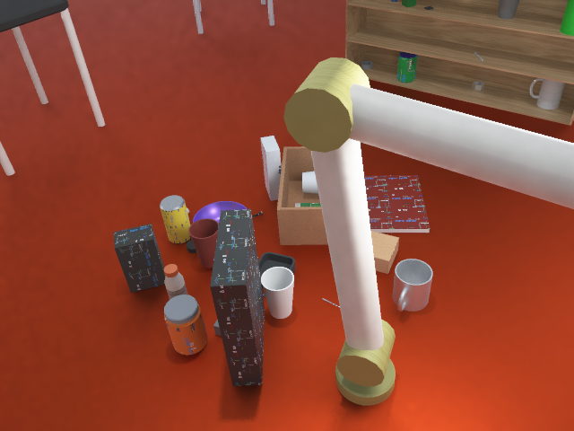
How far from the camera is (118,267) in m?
1.326

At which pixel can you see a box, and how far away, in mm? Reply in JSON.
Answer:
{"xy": [271, 165], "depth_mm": 1429}

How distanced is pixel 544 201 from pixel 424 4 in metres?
0.930

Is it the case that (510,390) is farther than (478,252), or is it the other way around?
(478,252)

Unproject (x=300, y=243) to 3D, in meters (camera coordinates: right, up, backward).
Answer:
(0.037, -0.075, -1.346)

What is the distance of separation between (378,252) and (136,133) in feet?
3.549

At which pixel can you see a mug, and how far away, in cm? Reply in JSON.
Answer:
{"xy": [408, 292], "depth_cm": 111.7}

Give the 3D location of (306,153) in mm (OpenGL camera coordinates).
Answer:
(57, 185, -1507)

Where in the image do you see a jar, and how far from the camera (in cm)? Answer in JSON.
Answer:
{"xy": [186, 324], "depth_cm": 103.4}

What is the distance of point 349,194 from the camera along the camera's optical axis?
714 millimetres

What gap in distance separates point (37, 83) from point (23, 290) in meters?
1.125

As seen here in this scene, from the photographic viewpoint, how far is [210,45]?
8.304 feet

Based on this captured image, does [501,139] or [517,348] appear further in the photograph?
[517,348]

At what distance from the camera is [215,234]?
1238 mm

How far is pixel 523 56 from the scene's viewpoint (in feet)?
6.039

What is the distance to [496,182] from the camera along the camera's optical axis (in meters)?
0.585

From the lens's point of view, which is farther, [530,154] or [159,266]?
[159,266]

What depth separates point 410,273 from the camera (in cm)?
118.7

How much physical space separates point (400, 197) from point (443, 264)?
0.269m

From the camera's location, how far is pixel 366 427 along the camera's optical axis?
947 millimetres
